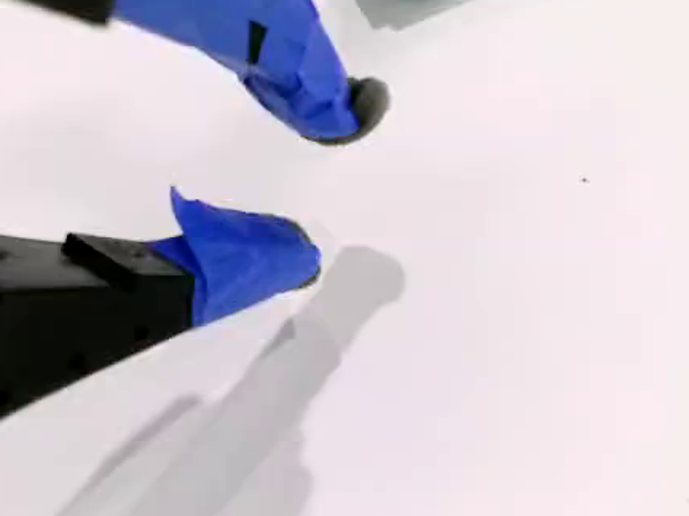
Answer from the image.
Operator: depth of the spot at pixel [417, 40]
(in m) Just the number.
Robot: 0.190
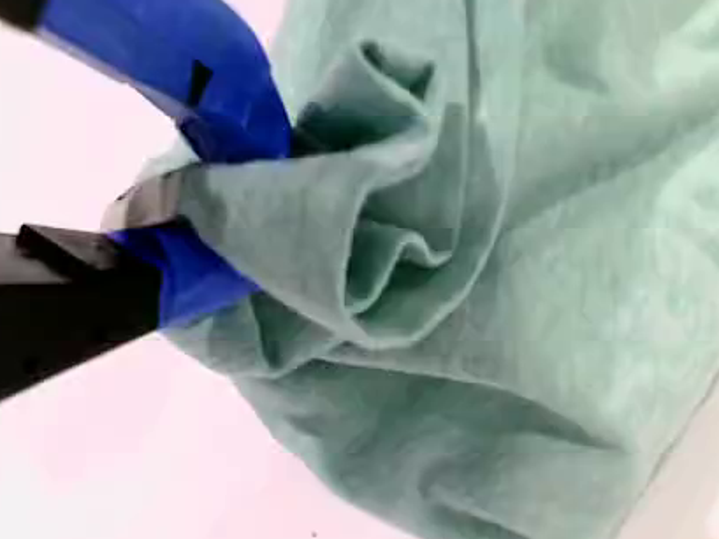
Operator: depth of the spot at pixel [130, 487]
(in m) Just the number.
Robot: 0.215
